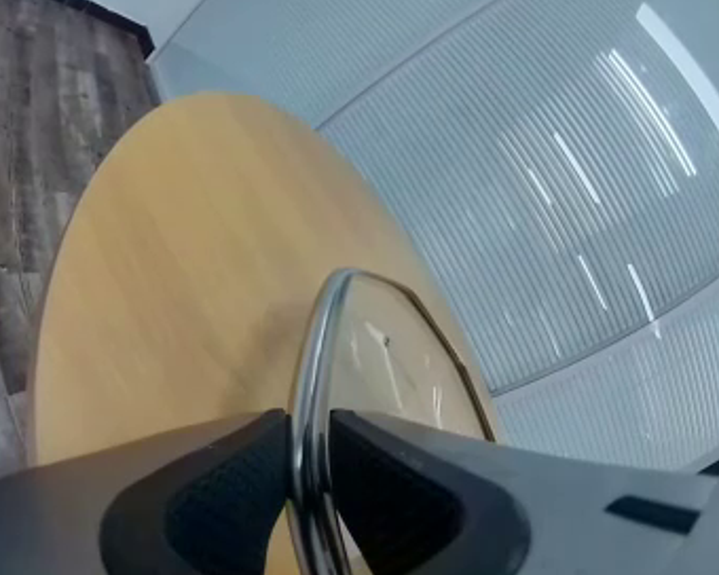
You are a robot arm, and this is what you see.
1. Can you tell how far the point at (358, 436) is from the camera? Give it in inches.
about 3.5 inches
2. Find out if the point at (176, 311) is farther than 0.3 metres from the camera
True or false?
false
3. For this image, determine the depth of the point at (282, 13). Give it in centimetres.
about 102.8 centimetres
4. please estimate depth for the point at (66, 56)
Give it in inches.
about 31.2 inches
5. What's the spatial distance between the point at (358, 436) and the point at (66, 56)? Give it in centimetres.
about 174.0 centimetres
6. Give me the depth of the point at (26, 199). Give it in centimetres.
about 57.2 centimetres
